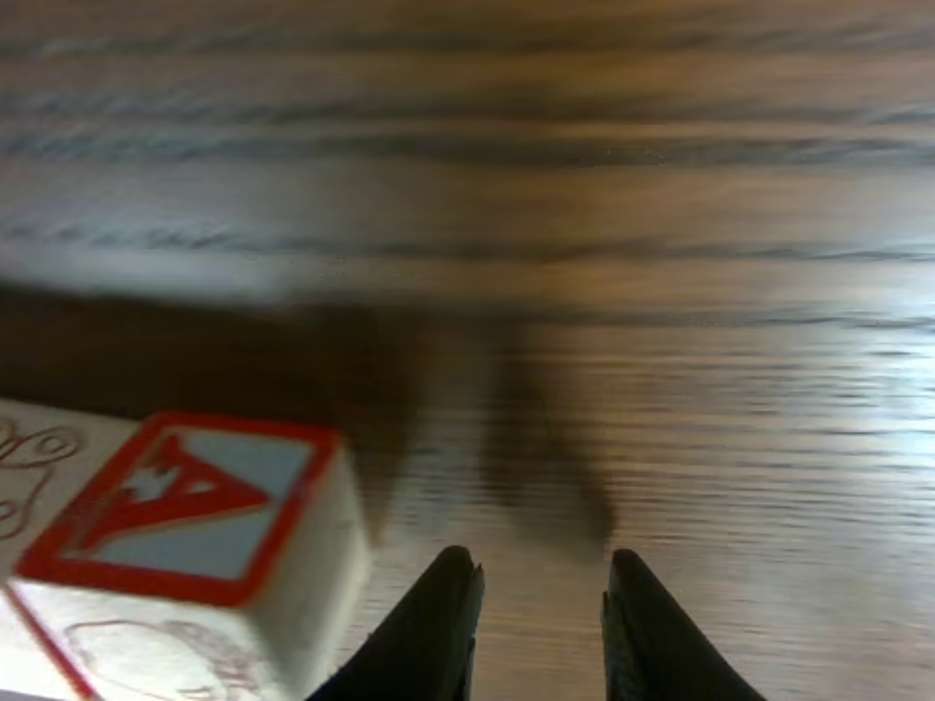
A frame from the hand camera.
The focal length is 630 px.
* **distance, fingertips to the red-faced cube at (187,581):** 4.6 centimetres
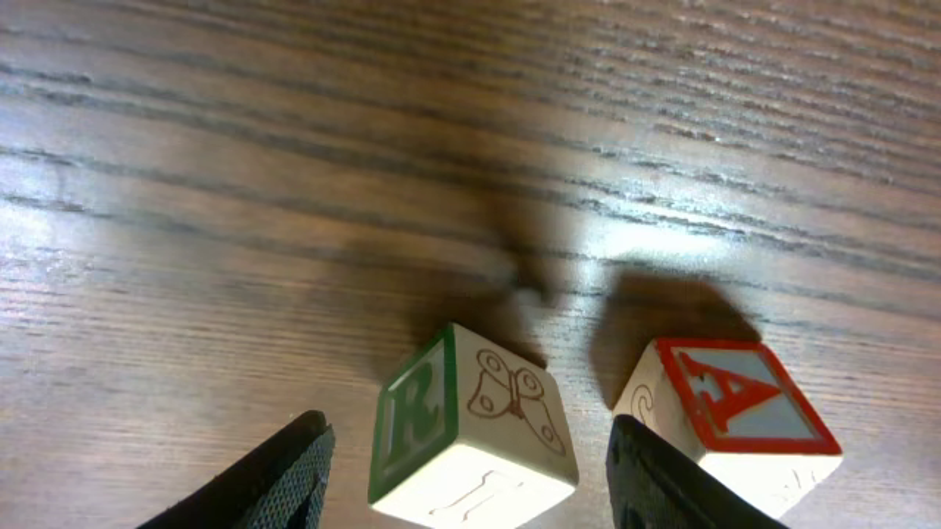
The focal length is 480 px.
* **distance, fingertips to the pale cube at (475,468):** 1.0 centimetres
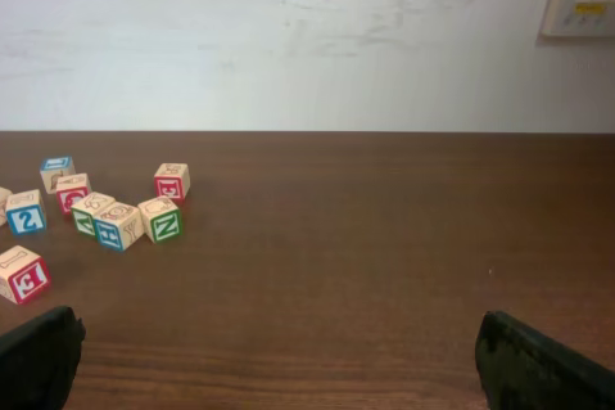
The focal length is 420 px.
* **distance, fingertips to the red-faced cube at (16,269):** 30.8 centimetres
